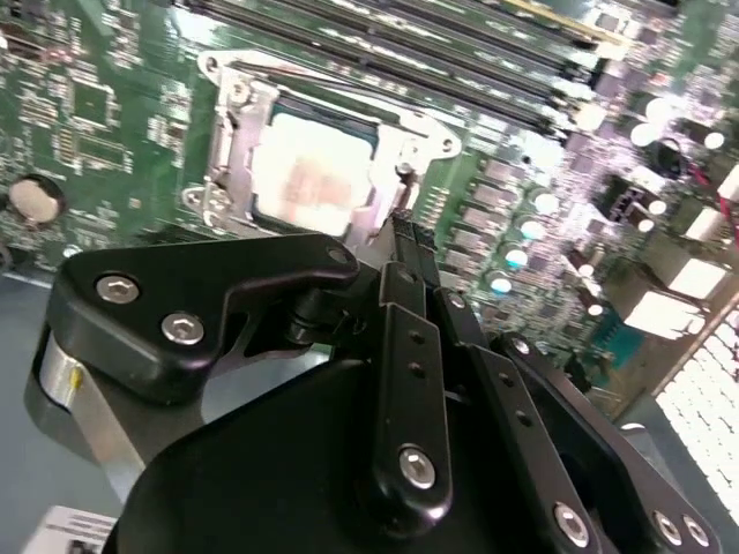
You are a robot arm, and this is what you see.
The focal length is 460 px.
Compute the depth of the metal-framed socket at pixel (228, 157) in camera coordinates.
Somewhere near 181 millimeters.
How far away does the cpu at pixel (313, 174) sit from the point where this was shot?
It's roughly 181 millimeters from the lens.
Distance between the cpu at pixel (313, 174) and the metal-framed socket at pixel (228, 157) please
Estimated: 35 millimeters.
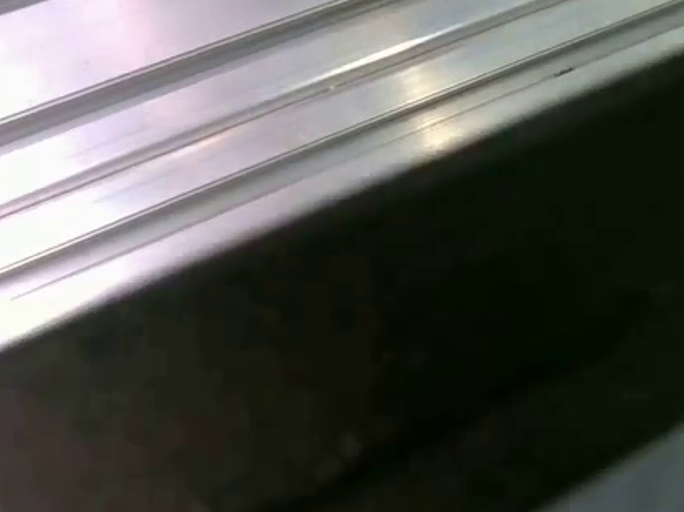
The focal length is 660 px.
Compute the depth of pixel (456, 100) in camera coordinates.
Somewhere near 206 millimeters.
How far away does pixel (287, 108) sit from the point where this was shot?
It's roughly 203 millimeters from the lens.
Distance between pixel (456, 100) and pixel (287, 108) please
Estimated: 52 millimeters.
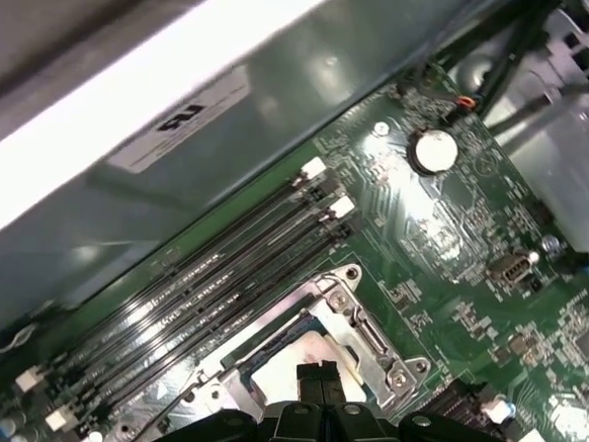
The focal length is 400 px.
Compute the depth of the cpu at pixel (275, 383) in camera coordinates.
Somewhere near 178 millimeters.
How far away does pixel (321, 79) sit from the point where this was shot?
It's roughly 119 millimeters from the lens.
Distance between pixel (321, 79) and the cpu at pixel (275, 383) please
Estimated: 130 millimeters.
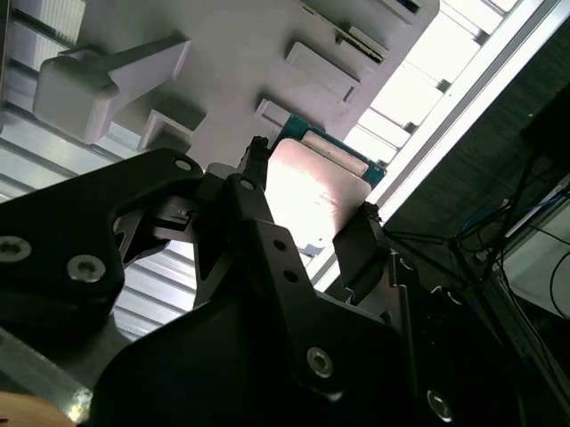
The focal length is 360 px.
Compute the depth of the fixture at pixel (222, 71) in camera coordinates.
Somewhere near 273 millimeters.
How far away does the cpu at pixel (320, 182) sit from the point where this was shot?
It's roughly 140 millimeters from the lens.
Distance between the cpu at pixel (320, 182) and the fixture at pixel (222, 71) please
Estimated: 176 millimeters.
